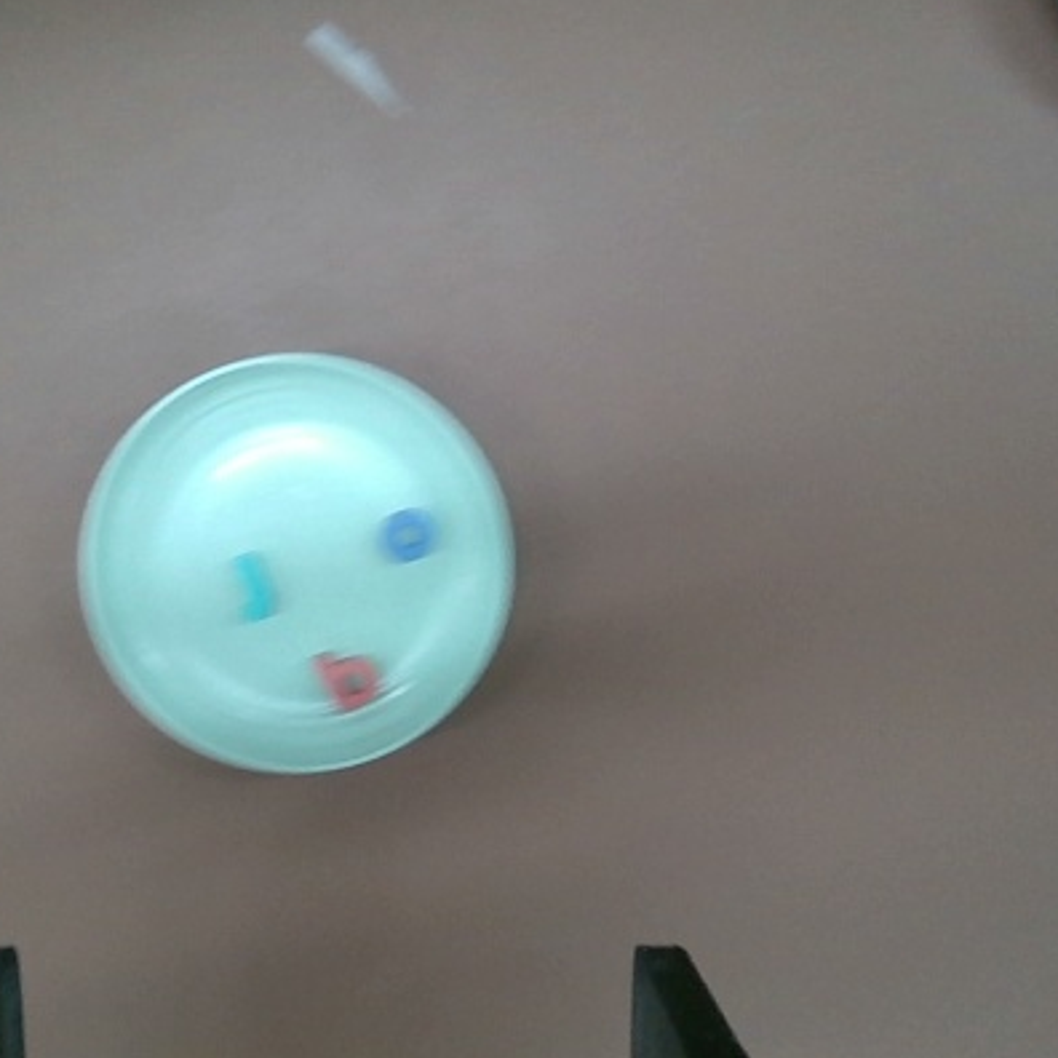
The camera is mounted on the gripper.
To fit around the green plate at pixel (295, 538), the fingers should spread 20.0cm.
The distance from the camera to the green plate at pixel (295, 538) is 49.9cm.
